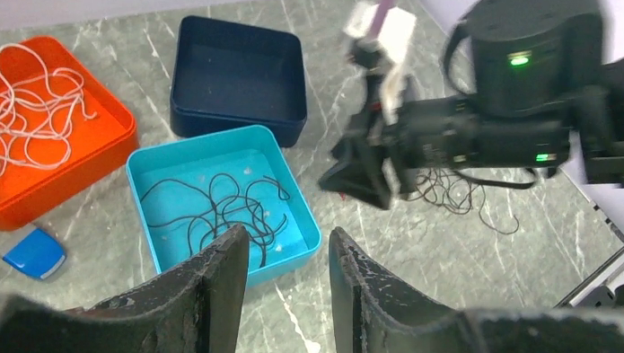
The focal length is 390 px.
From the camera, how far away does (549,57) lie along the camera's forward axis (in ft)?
0.713

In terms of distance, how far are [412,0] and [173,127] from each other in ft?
2.130

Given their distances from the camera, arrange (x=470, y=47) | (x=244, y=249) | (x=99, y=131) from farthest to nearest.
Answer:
(x=99, y=131) → (x=470, y=47) → (x=244, y=249)

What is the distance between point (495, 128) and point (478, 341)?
0.870 feet

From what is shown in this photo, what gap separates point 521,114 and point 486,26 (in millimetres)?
61

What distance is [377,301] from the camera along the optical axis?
7.6 cm

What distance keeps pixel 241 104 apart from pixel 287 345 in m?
0.348

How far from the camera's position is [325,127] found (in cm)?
61.9

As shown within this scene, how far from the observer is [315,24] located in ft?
2.435

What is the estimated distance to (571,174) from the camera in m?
0.744

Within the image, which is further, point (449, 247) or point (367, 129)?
point (449, 247)

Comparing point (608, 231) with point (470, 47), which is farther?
point (608, 231)

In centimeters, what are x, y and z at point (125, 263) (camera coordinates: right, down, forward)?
(-21.1, 9.8, 42.9)

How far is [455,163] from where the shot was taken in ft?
0.967

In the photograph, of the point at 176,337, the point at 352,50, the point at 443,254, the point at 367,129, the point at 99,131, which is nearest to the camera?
the point at 176,337

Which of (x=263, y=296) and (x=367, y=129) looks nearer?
(x=367, y=129)

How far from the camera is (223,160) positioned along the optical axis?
529 mm

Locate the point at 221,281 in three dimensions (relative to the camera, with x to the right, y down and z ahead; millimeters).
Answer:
(-23, 26, 97)

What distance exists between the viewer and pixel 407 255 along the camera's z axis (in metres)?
0.543

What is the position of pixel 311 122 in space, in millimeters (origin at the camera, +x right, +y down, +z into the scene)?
(-2, -84, 614)

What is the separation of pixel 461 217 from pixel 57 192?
0.548 m

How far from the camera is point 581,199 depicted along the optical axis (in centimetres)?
71.2

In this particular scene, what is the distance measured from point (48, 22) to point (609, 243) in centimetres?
97.4
